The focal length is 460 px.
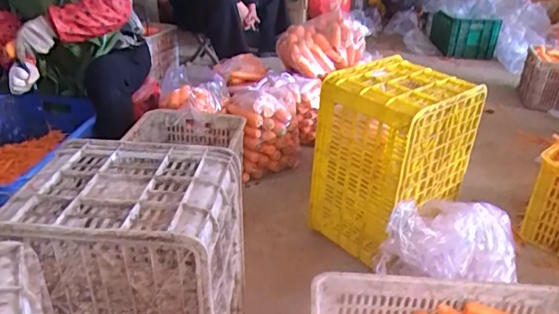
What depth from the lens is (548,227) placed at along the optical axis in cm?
144.3

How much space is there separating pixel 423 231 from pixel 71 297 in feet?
2.617

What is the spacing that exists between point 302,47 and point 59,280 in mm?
1439

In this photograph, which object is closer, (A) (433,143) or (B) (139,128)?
(A) (433,143)

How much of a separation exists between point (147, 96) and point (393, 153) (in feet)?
3.426

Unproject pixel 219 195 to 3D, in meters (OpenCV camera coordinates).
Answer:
(-0.100, 0.065, 0.778)

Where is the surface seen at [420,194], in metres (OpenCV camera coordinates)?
(0.381, 0.101, 1.253)

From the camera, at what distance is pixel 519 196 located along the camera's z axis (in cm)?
180.8

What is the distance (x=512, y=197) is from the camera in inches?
71.38

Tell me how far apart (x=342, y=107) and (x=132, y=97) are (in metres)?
0.878

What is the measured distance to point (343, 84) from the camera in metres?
1.232

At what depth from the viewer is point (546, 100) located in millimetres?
2559

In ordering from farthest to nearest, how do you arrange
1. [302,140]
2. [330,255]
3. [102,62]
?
[302,140], [102,62], [330,255]

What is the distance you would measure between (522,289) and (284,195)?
3.201ft

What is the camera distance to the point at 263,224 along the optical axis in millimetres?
1485

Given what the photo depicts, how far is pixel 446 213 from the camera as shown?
3.979 ft

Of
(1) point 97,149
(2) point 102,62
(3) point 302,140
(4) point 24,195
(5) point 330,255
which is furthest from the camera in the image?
(3) point 302,140

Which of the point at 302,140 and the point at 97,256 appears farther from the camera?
the point at 302,140

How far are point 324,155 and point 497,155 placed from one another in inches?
42.01

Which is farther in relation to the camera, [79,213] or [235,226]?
[235,226]

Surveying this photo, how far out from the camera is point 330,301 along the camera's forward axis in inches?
36.88

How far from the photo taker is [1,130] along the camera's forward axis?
1777 millimetres

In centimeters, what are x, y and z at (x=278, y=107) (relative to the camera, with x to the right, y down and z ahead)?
(-0.4, -18.2, 171.0)
